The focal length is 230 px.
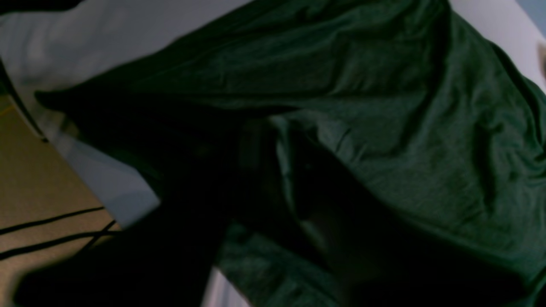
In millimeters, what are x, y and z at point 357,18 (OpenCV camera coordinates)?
(92, -149, 256)

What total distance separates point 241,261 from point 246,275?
11 millimetres

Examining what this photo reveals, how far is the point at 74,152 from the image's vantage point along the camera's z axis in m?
0.192

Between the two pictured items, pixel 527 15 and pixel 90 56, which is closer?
pixel 90 56

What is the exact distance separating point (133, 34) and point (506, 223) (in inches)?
15.82

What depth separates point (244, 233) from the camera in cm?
18.8

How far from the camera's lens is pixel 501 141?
243 millimetres

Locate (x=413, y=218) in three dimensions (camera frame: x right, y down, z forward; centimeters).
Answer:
(13.0, 6.0, 21.7)

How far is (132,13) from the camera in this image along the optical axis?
0.218 metres

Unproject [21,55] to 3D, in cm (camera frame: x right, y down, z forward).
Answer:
(-21.9, -8.6, 19.8)

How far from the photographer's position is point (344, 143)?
0.744 ft

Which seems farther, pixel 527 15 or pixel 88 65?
pixel 527 15

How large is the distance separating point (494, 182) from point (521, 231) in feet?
0.174

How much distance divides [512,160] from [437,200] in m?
0.102

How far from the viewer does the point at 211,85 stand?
0.713 ft

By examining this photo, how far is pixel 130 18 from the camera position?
217 millimetres

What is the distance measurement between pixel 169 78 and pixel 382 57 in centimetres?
21.8

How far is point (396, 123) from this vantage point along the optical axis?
23.5 cm

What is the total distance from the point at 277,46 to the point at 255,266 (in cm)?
20.6

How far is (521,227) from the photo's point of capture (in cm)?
22.8
